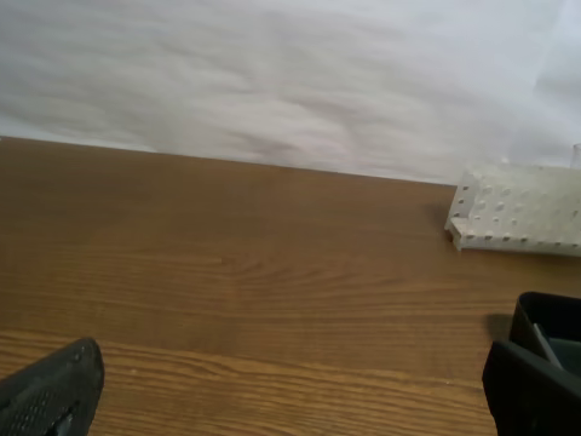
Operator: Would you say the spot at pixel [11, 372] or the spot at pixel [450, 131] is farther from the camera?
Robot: the spot at pixel [450, 131]
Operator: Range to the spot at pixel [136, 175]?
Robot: 560 mm
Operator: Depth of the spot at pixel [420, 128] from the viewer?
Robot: 588 mm
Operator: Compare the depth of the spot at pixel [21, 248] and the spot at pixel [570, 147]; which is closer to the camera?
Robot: the spot at pixel [21, 248]
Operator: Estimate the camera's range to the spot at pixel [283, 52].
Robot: 546 mm
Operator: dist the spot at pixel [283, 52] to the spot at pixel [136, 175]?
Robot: 271 mm
